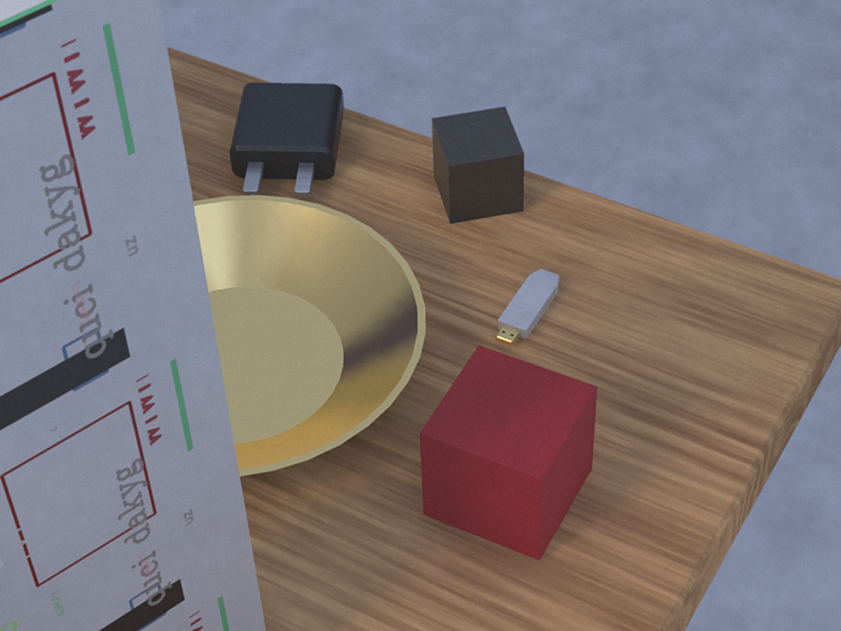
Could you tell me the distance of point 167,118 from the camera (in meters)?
0.397

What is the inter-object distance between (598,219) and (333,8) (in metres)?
1.544

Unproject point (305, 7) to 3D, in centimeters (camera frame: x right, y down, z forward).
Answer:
(-14.8, -39.8, 221.5)

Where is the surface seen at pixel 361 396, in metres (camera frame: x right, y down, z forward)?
(-0.022, 0.030, 0.638)

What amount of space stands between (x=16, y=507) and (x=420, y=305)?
24.6 centimetres

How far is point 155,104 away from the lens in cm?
39.2

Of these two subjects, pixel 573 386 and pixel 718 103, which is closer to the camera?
pixel 573 386

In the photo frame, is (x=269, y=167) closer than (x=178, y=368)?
No

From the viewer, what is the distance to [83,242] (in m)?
0.401

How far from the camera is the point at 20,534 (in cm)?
44.6

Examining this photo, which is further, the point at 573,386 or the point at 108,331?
the point at 573,386

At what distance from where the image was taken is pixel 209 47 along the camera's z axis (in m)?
2.162

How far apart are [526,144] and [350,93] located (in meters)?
0.234

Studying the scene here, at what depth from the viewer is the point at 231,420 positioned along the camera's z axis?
25.39 inches

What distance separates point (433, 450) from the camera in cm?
58.6

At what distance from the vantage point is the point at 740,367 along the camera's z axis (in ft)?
2.169

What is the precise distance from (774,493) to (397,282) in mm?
1049
